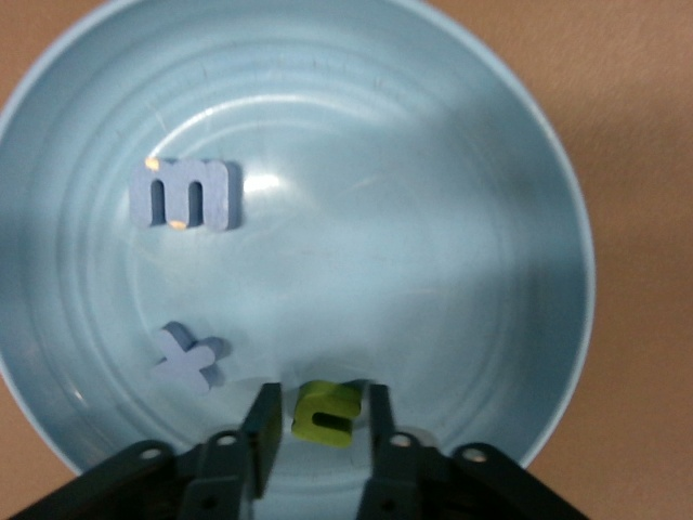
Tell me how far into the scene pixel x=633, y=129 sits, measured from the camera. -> Around 14.0 centimeters.
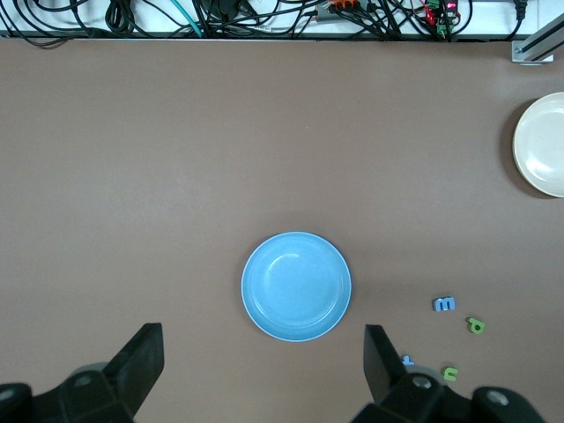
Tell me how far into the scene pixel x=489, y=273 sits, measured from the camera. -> Around 65.7 centimeters.
